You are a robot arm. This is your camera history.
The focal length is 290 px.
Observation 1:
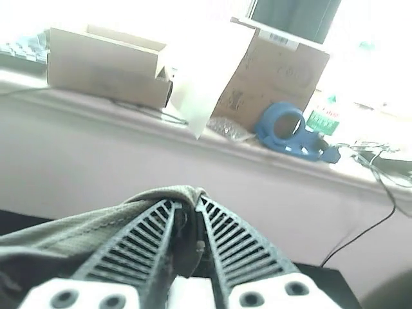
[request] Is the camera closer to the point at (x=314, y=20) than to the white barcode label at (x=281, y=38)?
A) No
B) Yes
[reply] A
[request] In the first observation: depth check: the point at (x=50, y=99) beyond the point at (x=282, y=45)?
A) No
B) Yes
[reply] A
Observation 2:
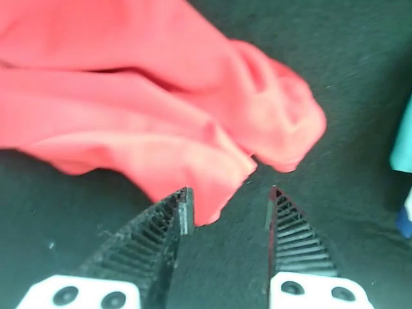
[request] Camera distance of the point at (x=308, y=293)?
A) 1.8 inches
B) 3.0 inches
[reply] B
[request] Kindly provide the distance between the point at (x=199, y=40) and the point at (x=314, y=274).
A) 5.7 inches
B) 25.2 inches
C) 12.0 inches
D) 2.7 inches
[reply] A
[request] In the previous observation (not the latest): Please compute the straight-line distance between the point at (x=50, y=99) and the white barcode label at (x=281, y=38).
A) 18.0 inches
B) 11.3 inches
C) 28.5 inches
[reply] A
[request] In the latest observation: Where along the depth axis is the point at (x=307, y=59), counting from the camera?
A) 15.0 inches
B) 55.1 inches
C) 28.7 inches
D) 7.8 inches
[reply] D
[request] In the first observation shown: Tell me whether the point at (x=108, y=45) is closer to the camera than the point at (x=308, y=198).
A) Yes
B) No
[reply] A
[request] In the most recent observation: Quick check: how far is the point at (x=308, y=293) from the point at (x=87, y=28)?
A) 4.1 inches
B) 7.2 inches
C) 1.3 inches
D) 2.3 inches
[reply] B
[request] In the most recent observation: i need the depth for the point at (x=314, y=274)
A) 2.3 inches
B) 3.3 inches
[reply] B
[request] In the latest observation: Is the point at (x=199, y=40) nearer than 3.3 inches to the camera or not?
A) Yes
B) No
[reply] B
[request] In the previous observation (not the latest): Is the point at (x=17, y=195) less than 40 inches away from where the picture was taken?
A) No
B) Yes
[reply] B
